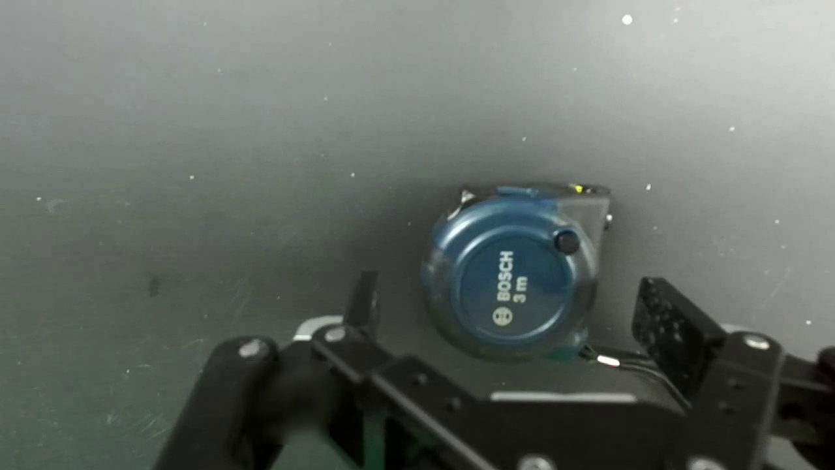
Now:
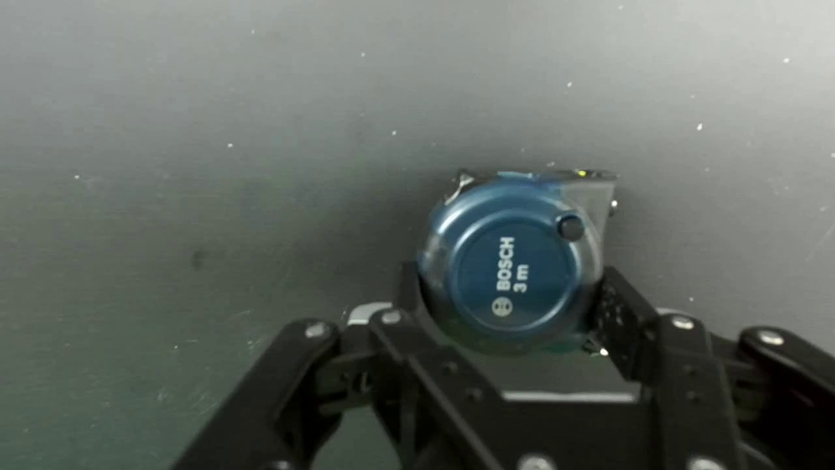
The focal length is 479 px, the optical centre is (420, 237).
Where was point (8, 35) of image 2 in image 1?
out of view
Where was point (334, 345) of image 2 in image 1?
on the gripper
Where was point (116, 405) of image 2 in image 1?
[65, 426]
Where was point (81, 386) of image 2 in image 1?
[30, 405]
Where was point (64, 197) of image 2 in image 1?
[25, 217]
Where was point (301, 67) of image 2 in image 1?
[264, 107]
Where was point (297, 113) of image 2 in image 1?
[259, 150]
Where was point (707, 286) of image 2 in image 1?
hidden
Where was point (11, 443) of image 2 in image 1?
out of view
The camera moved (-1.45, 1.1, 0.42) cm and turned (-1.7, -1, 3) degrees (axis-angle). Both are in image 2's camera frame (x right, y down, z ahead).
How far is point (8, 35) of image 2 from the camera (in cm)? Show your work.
Match in image 1: out of view, so can't triangulate
Depth by eye ≈ 18.2 cm
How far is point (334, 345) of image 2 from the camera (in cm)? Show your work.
Match in image 1: it moves with the camera, so can't triangulate
Depth by eye ≈ 11.2 cm
